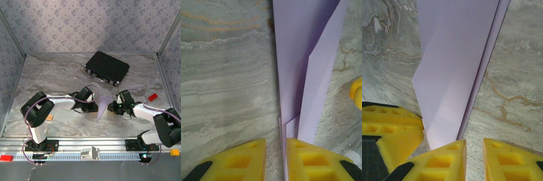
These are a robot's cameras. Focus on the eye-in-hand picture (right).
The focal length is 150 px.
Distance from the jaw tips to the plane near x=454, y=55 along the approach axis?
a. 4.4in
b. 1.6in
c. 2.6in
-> b.
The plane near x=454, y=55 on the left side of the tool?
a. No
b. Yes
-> b.
